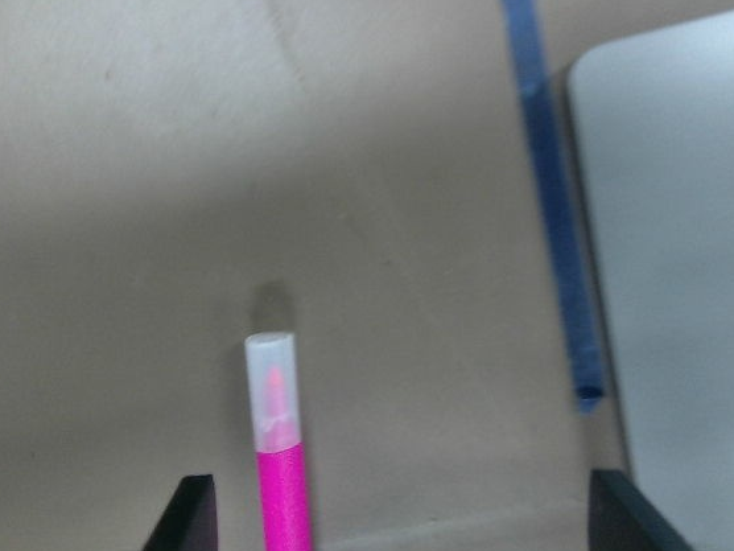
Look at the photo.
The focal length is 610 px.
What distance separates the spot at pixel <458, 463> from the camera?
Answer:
20.8 cm from the camera.
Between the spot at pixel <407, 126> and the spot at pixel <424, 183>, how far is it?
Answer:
They're about 1.8 cm apart.
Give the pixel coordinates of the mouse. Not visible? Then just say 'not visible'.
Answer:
not visible
